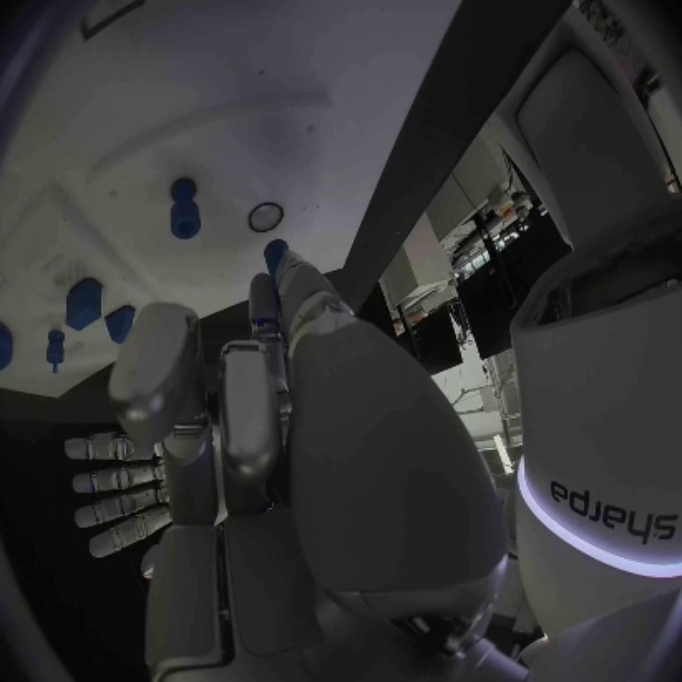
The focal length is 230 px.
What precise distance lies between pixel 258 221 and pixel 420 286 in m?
1.466

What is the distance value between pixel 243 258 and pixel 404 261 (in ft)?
4.716

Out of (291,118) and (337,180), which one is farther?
(337,180)

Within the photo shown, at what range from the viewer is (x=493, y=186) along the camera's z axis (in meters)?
0.741

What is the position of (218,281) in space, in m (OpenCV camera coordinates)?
(-0.098, -0.039, 0.162)

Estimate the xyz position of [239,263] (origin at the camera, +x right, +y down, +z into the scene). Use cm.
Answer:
(-7.6, -4.8, 15.5)

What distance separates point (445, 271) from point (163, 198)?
1.787 m

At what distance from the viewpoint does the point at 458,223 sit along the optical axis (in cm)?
91.5

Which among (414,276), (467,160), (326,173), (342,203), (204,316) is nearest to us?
(326,173)

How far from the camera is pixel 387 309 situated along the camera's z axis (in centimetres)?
157.7

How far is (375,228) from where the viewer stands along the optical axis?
8.41 inches

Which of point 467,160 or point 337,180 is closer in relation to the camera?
point 337,180

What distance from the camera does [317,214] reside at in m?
0.153

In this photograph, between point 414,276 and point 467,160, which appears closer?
point 467,160

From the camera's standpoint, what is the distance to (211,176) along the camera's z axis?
85 mm

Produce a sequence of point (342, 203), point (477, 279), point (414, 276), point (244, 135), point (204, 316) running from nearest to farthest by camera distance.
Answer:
1. point (244, 135)
2. point (342, 203)
3. point (204, 316)
4. point (477, 279)
5. point (414, 276)

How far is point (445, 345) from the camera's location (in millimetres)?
1573

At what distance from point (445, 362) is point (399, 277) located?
2.005 ft

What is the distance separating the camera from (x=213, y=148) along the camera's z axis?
74 millimetres

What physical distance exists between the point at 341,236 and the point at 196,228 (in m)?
0.136

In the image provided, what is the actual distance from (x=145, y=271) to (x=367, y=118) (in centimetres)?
15.1

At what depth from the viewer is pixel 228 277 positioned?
16.5 cm

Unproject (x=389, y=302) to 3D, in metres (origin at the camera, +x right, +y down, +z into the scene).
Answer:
(0.368, -0.237, 1.687)
